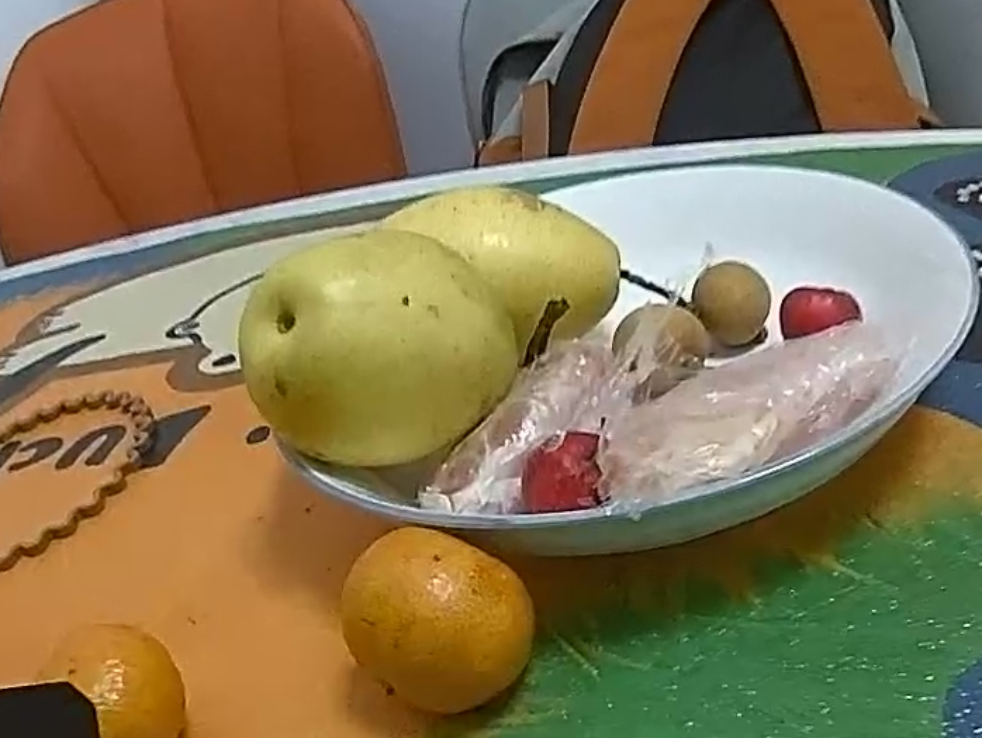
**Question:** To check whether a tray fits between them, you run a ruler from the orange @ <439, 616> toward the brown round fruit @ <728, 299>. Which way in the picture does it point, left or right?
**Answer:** right

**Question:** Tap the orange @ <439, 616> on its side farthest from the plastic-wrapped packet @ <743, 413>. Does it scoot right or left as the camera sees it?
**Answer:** right

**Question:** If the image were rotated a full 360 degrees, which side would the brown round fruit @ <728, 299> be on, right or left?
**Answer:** right

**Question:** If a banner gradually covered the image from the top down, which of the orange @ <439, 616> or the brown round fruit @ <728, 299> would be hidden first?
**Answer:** the brown round fruit

